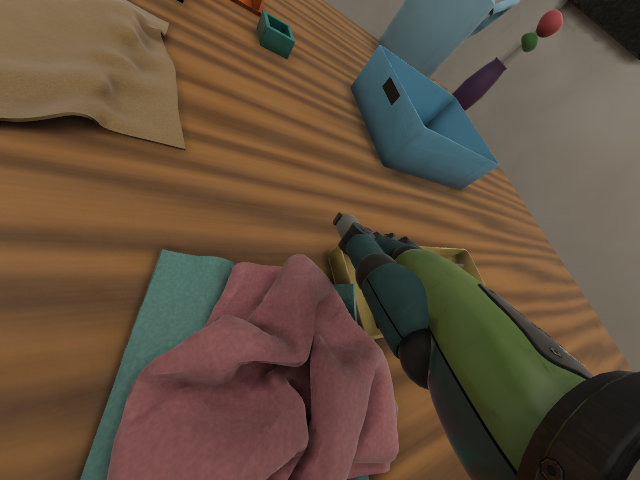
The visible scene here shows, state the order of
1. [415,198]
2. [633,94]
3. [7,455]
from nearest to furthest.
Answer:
[7,455] → [415,198] → [633,94]

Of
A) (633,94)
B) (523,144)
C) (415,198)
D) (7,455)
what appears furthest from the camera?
(523,144)

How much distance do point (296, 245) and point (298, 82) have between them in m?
0.349

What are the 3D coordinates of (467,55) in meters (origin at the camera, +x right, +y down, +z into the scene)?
(0.831, -1.040, 1.450)

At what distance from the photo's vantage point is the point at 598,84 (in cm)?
120.2

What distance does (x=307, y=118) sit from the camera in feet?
1.430

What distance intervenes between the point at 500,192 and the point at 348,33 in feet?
2.322

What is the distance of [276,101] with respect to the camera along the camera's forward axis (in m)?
0.410

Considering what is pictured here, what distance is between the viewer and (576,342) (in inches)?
24.14

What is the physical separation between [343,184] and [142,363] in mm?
326

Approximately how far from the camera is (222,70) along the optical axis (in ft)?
1.225

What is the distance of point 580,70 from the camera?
1254mm

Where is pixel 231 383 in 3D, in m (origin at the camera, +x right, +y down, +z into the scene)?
(-0.057, 0.093, 0.167)

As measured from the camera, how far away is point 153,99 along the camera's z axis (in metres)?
0.281

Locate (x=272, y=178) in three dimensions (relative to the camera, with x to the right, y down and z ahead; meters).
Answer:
(-0.060, -0.078, 0.326)

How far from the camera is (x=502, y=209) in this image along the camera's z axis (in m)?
0.792

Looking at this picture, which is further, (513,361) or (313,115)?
(313,115)

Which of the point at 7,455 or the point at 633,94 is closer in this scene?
the point at 7,455

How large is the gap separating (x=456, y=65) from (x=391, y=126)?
4.732ft

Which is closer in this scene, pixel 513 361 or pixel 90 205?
pixel 513 361

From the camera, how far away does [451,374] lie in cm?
7.2

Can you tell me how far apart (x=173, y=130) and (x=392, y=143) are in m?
0.362

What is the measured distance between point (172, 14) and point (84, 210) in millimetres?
349
